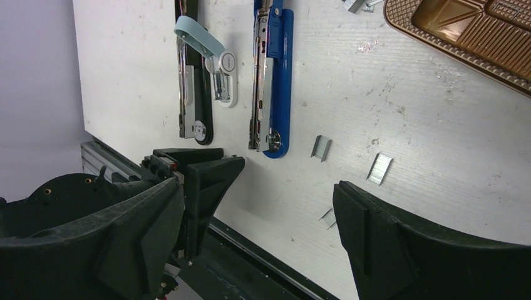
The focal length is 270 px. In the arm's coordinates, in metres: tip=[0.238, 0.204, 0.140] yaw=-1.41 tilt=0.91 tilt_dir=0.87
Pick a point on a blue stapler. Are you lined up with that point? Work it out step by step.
Blue stapler: pixel (273, 18)
Where the gripper would land if lowered straight down: (353, 144)
Offset right in the image ≈ -0.075 m
Offset up in the image ≈ 0.113 m
Image right, in the arm's axes = (cos(yaw), sin(yaw)) = (cos(-1.41), sin(-1.41)) = (0.160, -0.987)
Image up, in the arm's axes = (-sin(yaw), cos(yaw)) = (0.987, 0.160)
Move = offset right × image right + offset up × image up = -0.075 × (0.160, -0.987) + 0.113 × (0.987, 0.160) = (0.100, 0.092) m
New position = tip + move = (0.238, 0.204) + (0.100, 0.092) = (0.338, 0.296) m
Distance to move = √(0.100² + 0.092²) = 0.136 m
Lined up (within 0.02 m)? 0.136 ≥ 0.02, so no
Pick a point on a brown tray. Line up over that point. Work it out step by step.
Brown tray: pixel (476, 29)
Where the gripper would land if lowered straight down: (353, 144)
Offset right in the image ≈ 0.079 m
Offset up in the image ≈ 0.088 m
Image right, in the arm's axes = (cos(yaw), sin(yaw)) = (cos(-1.41), sin(-1.41)) = (0.160, -0.987)
Image up, in the arm's axes = (-sin(yaw), cos(yaw)) = (0.987, 0.160)
Move = offset right × image right + offset up × image up = 0.079 × (0.160, -0.987) + 0.088 × (0.987, 0.160) = (0.099, -0.064) m
New position = tip + move = (0.238, 0.204) + (0.099, -0.064) = (0.337, 0.140) m
Distance to move = √(0.099² + (-0.064)²) = 0.118 m
Already lined up (within 0.02 m)? 0.118 ≥ 0.02, so no
